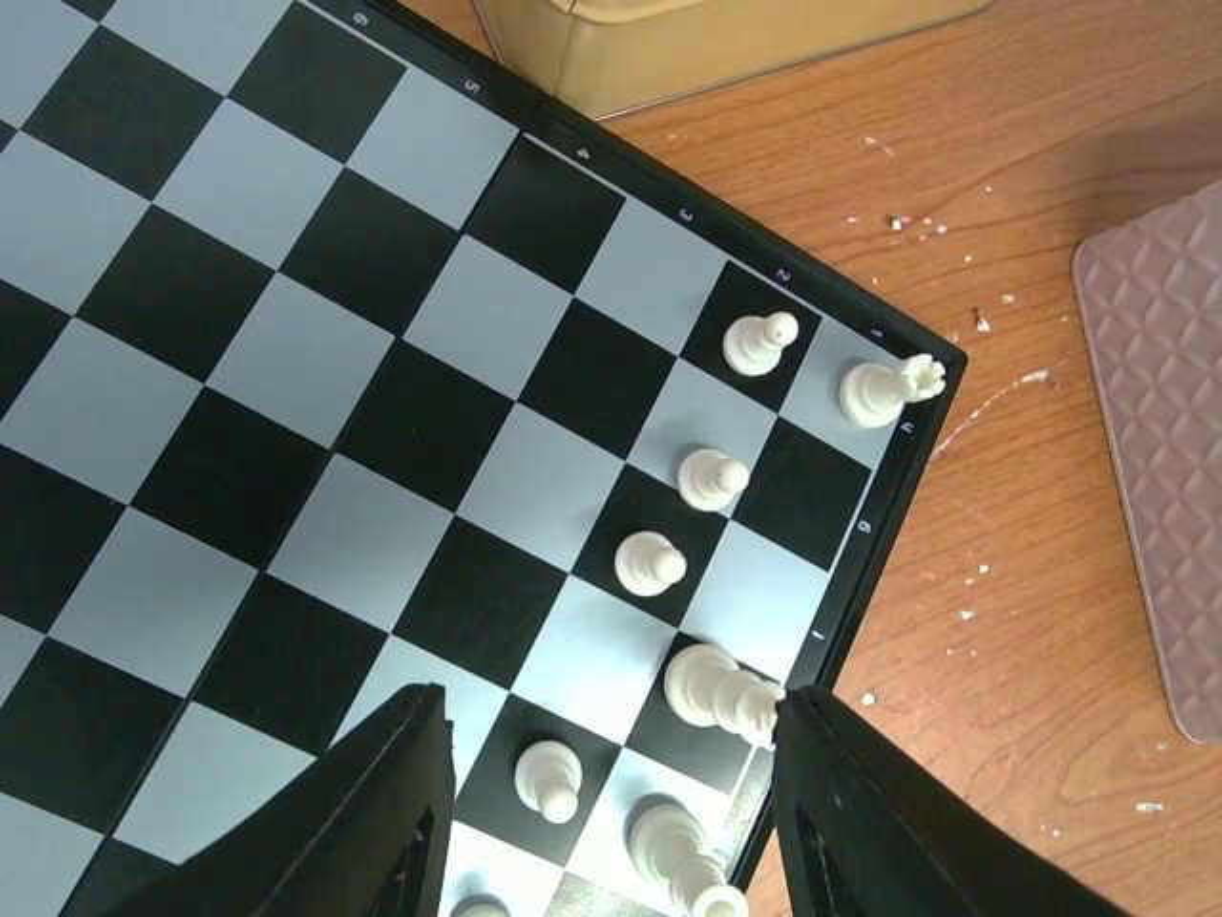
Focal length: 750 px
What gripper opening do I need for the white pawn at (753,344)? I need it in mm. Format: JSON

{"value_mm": 15}

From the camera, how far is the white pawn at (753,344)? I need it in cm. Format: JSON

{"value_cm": 19.3}

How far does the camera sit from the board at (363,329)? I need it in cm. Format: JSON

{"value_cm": 18.0}

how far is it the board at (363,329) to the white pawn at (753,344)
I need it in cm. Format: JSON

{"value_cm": 9.7}

